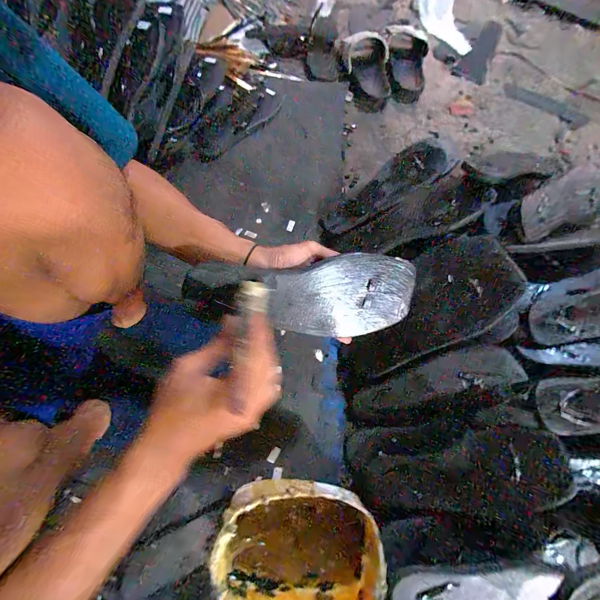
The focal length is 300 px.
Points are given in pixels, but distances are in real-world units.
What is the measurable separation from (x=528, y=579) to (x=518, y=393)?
21.2 cm

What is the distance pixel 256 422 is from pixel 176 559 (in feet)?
1.066

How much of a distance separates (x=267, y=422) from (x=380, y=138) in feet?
2.230

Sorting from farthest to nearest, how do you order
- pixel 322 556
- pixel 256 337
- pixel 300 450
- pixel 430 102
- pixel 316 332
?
pixel 430 102 > pixel 300 450 > pixel 322 556 > pixel 316 332 > pixel 256 337

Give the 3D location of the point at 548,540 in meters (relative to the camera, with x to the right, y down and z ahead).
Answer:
(0.302, 0.292, 0.362)

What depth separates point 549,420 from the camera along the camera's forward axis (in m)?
0.363

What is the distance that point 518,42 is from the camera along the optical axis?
862 millimetres

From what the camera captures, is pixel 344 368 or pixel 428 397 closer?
pixel 428 397

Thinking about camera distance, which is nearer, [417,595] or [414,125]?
[417,595]

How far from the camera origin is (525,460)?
0.387 metres

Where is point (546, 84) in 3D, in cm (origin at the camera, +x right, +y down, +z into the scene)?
(62.9, -55.0, 76.7)

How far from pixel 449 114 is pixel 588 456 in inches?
30.33

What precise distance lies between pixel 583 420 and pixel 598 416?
0.023 meters

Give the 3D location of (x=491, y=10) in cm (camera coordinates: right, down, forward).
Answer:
(55.8, -84.5, 87.9)

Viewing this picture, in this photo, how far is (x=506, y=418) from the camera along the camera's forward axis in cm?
39.7

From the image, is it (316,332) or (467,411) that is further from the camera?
(467,411)

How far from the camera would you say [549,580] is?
0.349m

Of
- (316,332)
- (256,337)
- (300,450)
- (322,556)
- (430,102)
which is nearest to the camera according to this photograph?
(256,337)

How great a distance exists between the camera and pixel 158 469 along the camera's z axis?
0.237m

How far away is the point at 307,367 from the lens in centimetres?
52.3

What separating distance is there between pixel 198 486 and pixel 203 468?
0.082ft

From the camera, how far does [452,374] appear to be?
1.406ft

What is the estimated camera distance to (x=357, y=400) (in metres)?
0.498
